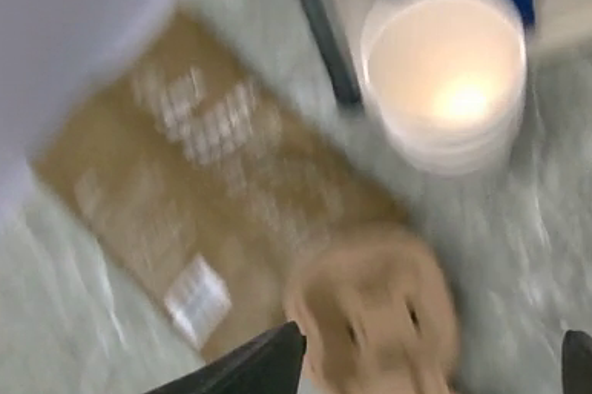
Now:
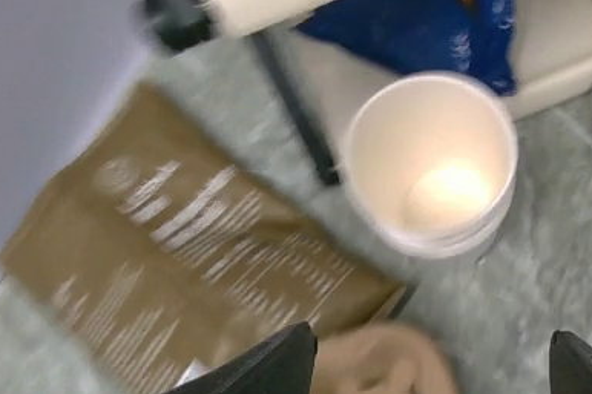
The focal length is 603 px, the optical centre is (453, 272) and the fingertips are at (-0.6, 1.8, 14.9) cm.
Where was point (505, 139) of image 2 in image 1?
[517, 54]
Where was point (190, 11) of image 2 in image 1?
out of view
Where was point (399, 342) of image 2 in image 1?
[402, 257]
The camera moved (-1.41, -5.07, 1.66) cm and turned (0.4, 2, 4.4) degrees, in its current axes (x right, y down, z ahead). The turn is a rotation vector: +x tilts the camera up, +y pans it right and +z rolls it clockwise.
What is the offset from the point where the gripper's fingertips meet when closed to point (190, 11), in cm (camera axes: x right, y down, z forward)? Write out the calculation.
Match in image 1: out of view, so can't triangulate
Estimated depth ≈ 25.6 cm
Right of the camera ≈ -11.3 cm
Down from the camera ≈ -11.2 cm
Offset = (right, down, depth) - fingertips = (-11.3, -11.2, 25.6) - (-0.6, 1.8, 14.9) = (-10.7, -13.0, 10.7) cm
Between the fingers? no
